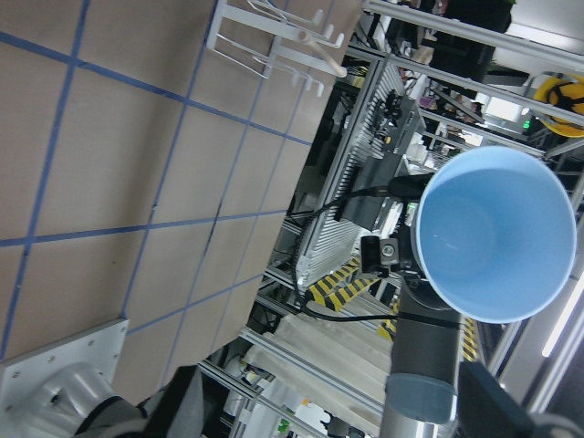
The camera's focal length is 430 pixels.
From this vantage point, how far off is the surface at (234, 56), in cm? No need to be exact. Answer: It's roughly 81cm from the lens.
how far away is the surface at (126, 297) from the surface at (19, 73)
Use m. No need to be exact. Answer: About 0.47m, straight-line.
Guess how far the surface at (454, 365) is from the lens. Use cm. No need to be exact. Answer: Somewhere near 46cm.
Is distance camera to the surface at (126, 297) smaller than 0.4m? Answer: no
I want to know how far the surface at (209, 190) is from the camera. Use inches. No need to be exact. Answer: Approximately 37in.
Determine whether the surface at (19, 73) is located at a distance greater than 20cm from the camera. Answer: yes
